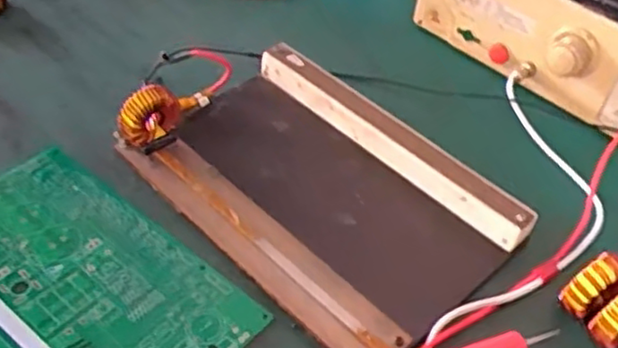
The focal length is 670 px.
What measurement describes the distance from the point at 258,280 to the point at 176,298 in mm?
60

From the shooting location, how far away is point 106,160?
1.847 ft

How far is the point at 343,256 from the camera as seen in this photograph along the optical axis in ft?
1.756

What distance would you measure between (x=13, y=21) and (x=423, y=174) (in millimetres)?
441

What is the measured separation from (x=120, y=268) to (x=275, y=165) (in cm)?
15.8

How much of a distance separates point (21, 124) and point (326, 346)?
1.103 feet

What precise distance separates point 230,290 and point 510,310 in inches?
8.22

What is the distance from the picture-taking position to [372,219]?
532 mm

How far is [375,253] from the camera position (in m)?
0.530

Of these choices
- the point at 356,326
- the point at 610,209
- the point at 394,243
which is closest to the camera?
the point at 356,326

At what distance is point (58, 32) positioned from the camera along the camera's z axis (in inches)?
27.31

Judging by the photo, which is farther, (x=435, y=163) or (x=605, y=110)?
(x=605, y=110)

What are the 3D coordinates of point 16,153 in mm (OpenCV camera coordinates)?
(-247, -17, 565)

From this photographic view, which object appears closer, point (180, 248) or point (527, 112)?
point (180, 248)

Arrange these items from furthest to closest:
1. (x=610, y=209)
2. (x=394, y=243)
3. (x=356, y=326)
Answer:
(x=610, y=209)
(x=394, y=243)
(x=356, y=326)

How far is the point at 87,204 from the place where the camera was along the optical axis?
0.532 meters

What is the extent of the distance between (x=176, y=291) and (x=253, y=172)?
0.135 metres

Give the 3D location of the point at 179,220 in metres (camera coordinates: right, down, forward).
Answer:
(-0.102, 0.037, 0.529)

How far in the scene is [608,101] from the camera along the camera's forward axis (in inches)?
24.75

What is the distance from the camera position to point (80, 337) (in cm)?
45.0

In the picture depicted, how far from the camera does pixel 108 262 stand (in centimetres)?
49.4

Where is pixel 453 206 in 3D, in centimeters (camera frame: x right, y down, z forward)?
(11.8, 2.7, 54.9)

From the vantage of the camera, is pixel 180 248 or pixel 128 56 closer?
pixel 180 248
